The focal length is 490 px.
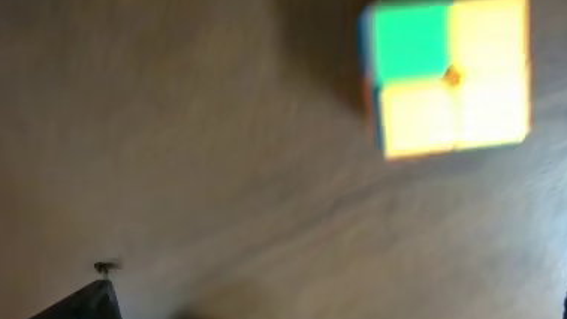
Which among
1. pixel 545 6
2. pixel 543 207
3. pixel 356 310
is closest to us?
pixel 545 6

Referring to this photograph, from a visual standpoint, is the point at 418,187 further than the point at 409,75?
Yes

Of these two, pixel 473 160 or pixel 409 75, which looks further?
pixel 473 160

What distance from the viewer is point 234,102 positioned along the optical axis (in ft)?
0.69

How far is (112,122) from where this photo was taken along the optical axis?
0.22m

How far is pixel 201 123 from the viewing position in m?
0.21

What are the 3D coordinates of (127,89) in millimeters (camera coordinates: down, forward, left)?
(-30, 213, 66)

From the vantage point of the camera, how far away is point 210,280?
9.34 inches

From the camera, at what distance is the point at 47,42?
8.25 inches

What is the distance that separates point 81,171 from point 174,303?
0.08 m

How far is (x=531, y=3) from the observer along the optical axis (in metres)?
0.19

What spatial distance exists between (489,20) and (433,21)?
1.8 centimetres

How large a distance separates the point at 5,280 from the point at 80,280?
0.04m

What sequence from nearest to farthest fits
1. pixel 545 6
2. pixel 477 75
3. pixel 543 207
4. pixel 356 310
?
pixel 477 75 < pixel 545 6 < pixel 543 207 < pixel 356 310

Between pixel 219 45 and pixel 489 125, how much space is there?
0.372ft

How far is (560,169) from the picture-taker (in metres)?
0.21

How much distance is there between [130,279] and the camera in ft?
0.79

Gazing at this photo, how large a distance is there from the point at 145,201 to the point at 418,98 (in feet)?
0.44

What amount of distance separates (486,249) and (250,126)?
12.4cm

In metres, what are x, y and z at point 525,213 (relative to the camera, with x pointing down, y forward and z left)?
(0.025, 0.217, -0.113)

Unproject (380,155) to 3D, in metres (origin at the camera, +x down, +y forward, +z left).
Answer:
(-0.002, 0.214, -0.044)

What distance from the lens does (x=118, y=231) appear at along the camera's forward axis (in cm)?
23.3

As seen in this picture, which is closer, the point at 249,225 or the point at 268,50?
the point at 268,50
